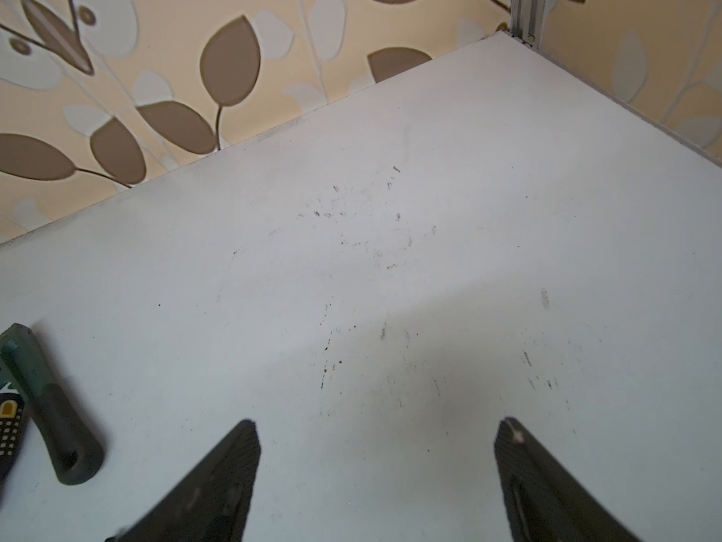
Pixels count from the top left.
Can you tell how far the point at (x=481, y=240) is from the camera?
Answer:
roughly 24.8 cm
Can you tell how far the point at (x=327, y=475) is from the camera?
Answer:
roughly 19.2 cm
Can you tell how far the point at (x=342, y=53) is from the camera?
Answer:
roughly 44.0 cm
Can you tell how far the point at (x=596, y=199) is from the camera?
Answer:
roughly 23.6 cm
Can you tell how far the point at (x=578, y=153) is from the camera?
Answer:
roughly 26.6 cm
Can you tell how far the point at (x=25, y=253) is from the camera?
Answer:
roughly 47.5 cm
